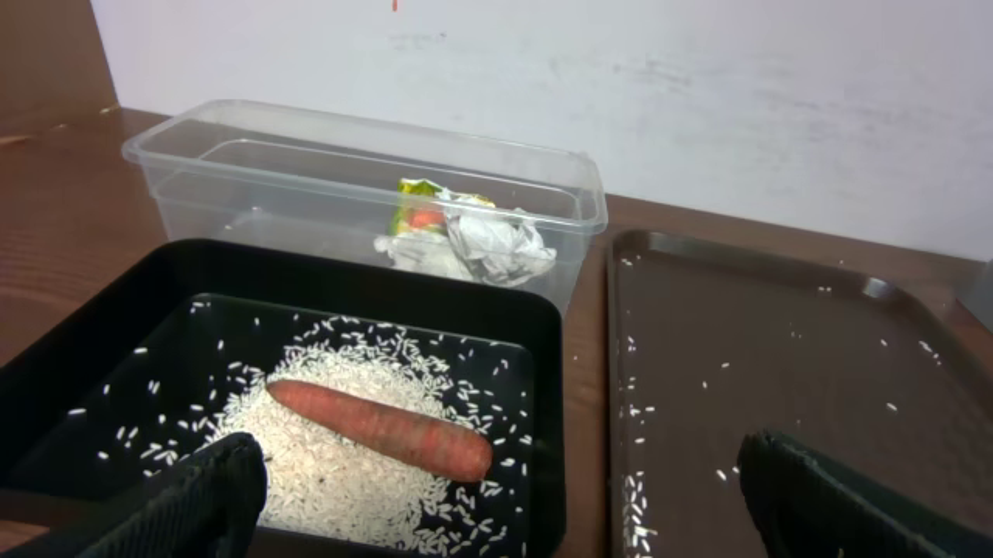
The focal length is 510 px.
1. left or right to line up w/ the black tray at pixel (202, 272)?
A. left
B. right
A.
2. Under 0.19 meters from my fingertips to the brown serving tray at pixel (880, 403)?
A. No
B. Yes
A.
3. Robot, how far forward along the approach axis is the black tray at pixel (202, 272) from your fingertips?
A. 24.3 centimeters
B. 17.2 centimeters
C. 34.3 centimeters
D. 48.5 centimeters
A.
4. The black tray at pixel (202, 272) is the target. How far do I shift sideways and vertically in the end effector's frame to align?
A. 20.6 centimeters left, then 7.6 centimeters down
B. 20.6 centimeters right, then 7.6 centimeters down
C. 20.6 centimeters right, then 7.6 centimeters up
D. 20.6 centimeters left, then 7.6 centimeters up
A.
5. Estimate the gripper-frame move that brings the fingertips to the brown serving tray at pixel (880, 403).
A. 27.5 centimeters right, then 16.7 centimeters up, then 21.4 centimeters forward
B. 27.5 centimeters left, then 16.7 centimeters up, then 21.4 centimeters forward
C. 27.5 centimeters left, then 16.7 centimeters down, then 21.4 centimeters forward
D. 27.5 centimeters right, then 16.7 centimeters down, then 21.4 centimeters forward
D.
